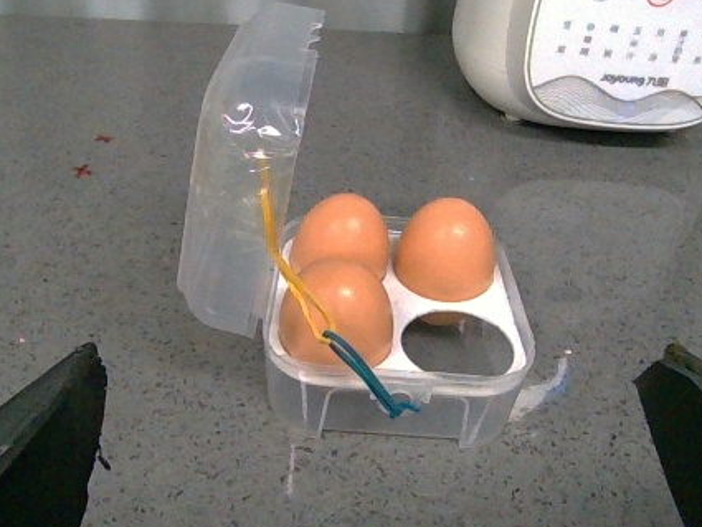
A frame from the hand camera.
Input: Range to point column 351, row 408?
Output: Close to 24.3 cm.
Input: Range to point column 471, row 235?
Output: Close to 27.5 cm.
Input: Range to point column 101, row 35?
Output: Close to 63.3 cm.
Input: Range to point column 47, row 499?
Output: Close to 8.1 cm.
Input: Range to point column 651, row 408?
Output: Close to 10.3 cm.
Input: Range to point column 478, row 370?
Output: Close to 26.7 cm.
